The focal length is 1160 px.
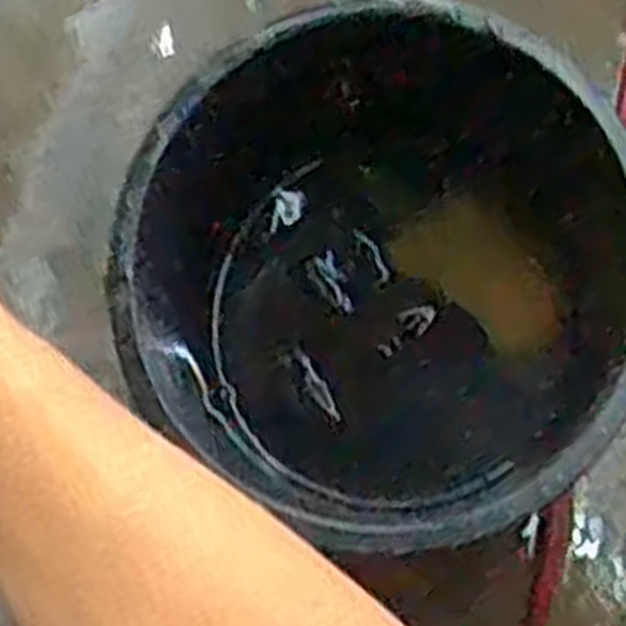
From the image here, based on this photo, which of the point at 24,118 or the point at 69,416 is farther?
the point at 24,118

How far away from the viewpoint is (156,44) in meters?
0.862

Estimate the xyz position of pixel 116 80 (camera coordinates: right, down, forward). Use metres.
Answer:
(-0.142, -0.169, 0.850)

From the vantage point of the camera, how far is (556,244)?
1.982ft

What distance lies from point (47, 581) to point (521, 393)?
15.20 inches

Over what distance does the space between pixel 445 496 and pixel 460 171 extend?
19.7cm

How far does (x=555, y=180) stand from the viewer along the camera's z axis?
587 millimetres

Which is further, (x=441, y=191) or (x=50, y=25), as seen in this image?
(x=50, y=25)

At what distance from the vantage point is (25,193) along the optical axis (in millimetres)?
798

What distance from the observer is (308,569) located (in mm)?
324

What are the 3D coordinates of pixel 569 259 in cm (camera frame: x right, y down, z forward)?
(13.5, -2.8, 60.2)

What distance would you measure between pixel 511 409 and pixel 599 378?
0.059 metres

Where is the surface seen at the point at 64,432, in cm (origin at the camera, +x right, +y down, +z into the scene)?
(-6.7, 3.2, 32.2)

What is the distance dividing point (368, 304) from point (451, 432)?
90 mm

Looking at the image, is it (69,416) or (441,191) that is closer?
(69,416)

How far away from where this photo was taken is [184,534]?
31.4cm

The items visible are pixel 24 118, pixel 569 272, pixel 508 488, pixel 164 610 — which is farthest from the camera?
pixel 24 118

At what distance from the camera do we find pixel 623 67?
805 mm

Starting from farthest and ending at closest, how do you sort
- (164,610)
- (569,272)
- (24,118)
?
(24,118) → (569,272) → (164,610)

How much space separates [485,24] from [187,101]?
0.155 metres

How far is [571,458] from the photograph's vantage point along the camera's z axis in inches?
25.62

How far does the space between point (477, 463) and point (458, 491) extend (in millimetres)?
21

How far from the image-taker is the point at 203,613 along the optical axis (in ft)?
1.016
